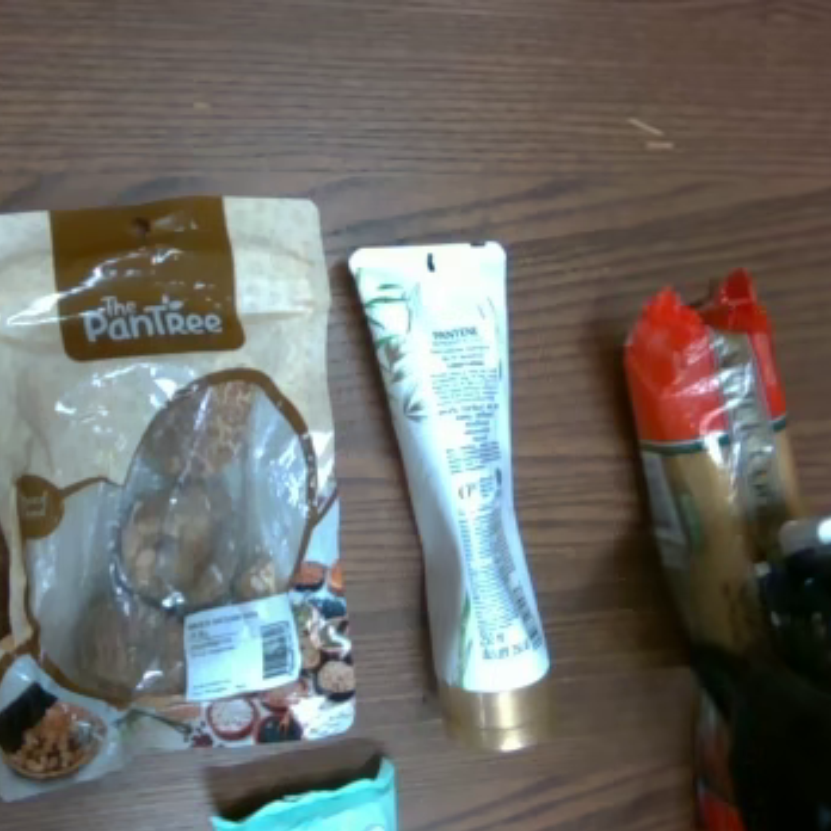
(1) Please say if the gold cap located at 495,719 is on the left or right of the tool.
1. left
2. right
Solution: 2.
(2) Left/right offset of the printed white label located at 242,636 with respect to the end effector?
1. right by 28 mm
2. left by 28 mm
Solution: 2.
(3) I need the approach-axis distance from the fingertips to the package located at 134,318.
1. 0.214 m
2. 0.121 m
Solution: 1.
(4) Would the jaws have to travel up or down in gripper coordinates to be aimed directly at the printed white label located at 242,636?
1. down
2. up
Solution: 1.
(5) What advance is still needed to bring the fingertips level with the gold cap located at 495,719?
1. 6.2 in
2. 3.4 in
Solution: 1.
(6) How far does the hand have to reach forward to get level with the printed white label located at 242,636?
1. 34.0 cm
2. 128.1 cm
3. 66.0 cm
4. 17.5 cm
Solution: 4.
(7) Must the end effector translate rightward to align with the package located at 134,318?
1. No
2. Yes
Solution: 1.
